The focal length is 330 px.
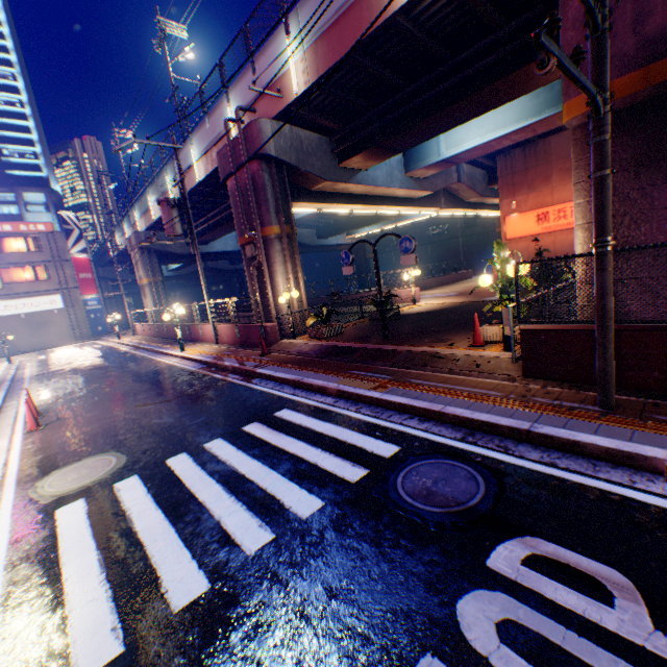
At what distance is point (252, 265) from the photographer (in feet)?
51.3

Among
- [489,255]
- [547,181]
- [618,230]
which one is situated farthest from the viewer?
[489,255]

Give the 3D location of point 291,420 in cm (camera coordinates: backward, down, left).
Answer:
(-677, 177, 86)

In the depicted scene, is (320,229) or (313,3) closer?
(313,3)

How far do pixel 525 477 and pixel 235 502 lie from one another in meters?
3.66

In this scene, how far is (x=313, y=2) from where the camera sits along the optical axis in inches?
434

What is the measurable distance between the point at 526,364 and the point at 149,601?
6596mm

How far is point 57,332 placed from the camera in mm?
35750

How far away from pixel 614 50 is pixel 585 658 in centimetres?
844

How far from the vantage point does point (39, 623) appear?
3.06m

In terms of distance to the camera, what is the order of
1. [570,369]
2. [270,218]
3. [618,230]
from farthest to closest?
[270,218], [618,230], [570,369]

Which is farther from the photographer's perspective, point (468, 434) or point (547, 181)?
point (547, 181)

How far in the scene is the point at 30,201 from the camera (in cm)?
5472

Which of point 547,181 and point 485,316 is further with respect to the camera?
point 547,181

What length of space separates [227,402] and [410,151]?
17744mm

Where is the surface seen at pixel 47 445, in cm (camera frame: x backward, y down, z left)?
(-746, 251, 640)

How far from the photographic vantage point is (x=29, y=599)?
11.0 feet

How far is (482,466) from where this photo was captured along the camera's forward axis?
4355mm

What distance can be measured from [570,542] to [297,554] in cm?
258

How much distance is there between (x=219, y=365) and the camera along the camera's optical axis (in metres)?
12.6

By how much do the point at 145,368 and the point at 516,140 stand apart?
824 inches

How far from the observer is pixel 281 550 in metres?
3.47

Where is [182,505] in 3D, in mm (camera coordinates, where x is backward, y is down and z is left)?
(-4492, 2323, 2029)
